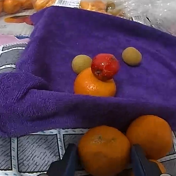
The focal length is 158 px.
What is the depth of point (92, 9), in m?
0.27
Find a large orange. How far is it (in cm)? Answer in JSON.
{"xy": [103, 152], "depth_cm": 10.7}
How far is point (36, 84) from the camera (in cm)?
11.1
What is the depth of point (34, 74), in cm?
12.0
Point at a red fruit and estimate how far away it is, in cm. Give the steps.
Pixel: (105, 66)
Endpoints: (95, 76), (113, 55)
Apparent size = sqrt((113 - 95)^2 + (76 - 55)^2) = 28 px
Real size: about 2.4 cm
Depth = focal length * real size / apparent size = 158 * 2.4 / 28 = 13.5 cm
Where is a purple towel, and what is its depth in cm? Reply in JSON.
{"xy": [106, 37], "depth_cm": 25.6}
